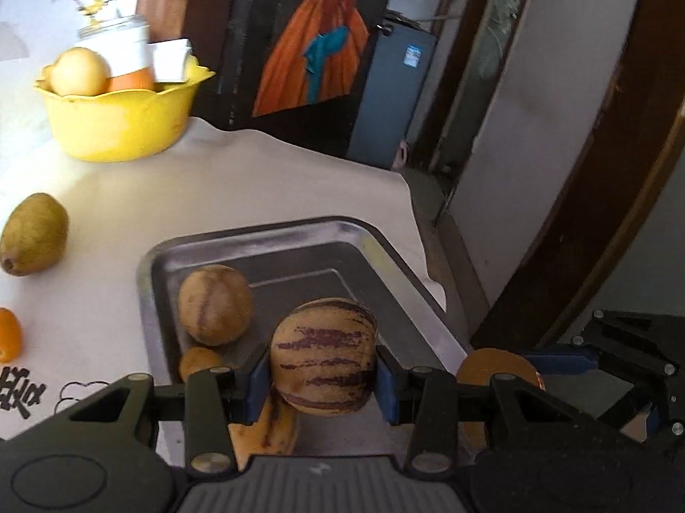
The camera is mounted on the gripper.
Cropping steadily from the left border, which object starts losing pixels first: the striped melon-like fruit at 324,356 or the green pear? the green pear
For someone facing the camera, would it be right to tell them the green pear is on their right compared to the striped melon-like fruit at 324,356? yes
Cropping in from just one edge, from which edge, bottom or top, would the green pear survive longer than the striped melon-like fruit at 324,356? bottom
